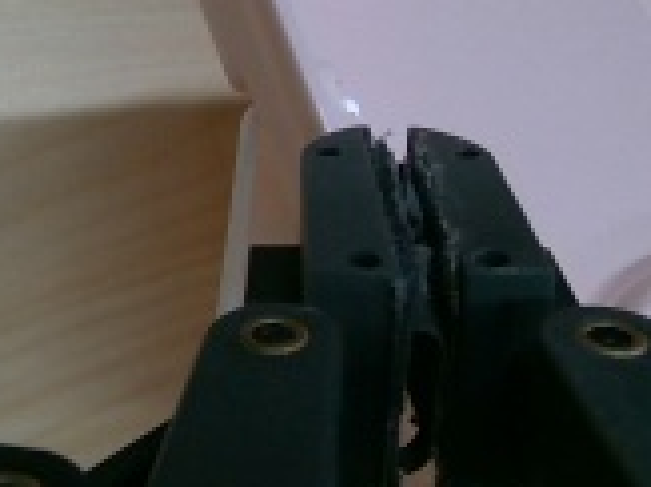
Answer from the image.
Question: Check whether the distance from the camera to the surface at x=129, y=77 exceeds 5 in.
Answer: Yes

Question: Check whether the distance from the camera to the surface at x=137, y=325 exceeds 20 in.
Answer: No

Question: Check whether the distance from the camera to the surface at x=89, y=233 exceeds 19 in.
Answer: No

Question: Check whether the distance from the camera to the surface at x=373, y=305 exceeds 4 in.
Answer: No

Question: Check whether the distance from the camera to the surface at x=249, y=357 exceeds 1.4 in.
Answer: Yes

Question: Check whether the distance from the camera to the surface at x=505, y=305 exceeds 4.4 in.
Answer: No

